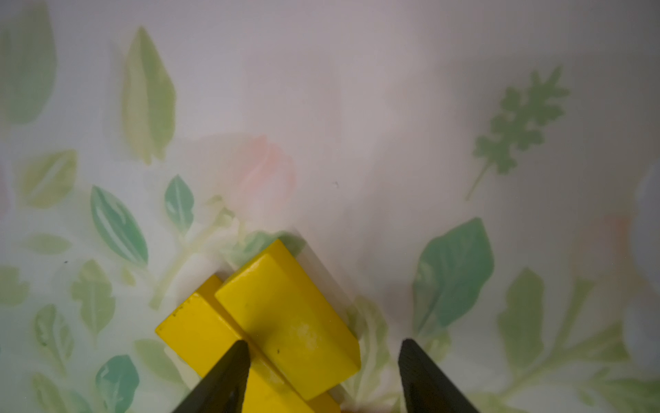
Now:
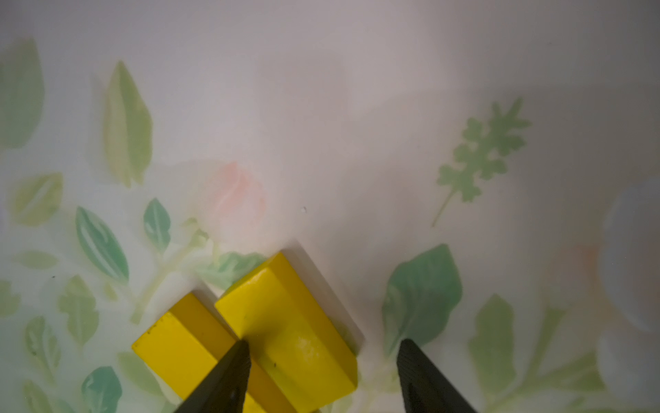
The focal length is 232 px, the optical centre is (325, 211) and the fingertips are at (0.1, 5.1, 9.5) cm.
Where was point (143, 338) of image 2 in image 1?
[167, 320]
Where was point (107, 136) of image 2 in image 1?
[126, 109]
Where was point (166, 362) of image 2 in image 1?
[193, 345]
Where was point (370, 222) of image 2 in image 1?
[403, 196]
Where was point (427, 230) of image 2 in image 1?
[461, 203]
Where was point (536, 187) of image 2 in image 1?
[571, 157]
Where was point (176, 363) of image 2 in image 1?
[201, 346]
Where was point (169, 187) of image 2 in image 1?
[193, 164]
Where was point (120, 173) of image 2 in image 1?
[139, 150]
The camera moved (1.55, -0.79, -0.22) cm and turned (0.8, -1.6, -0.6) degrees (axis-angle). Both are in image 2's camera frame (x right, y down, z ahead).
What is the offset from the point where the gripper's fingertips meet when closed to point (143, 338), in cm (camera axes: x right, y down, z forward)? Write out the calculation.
In image 1: (167, 320)
Lens distortion: small
Without the rotation = (167, 320) rotated by (-0.8, 1.6, 0.6) degrees = (174, 320)
Parallax in x = 174 - 143 = 31 px
Pixels from centre = 174 - 325 = -151 px
Depth = (focal length · move right - pixels from centre · move ahead) / parallax = (232 · 1.55 - (-151) · (-0.22)) / 31 = (359.6 - 33.22) / 31 = 326.38 / 31 = 10.5 cm
Right of the camera ≈ -8.3 cm
Down from the camera ≈ 5.4 cm
Offset = (right, down, depth) - fingertips = (-8.3, 5.4, 10.5) - (0.1, 5.1, 9.5) = (-8.4, 0.3, 1.0) cm
Between the fingers? no
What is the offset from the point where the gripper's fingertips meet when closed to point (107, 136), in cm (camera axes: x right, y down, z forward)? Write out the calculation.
In image 1: (126, 109)
Lens distortion: small
Without the rotation = (126, 109) rotated by (-0.8, 1.6, 0.6) degrees = (139, 113)
Parallax in x = 139 - 107 = 32 px
Pixels from centre = 139 - 325 = -186 px
Depth = (focal length · move right - pixels from centre · move ahead) / parallax = (232 · 1.55 - (-186) · (-0.22)) / 32 = (359.6 - 40.92) / 32 = 318.68 / 32 = 10.0 cm
Right of the camera ≈ -9.4 cm
Down from the camera ≈ -3.0 cm
Offset = (right, down, depth) - fingertips = (-9.4, -3.0, 10.0) - (0.1, 5.1, 9.5) = (-9.5, -8.1, 0.5) cm
Between the fingers? no
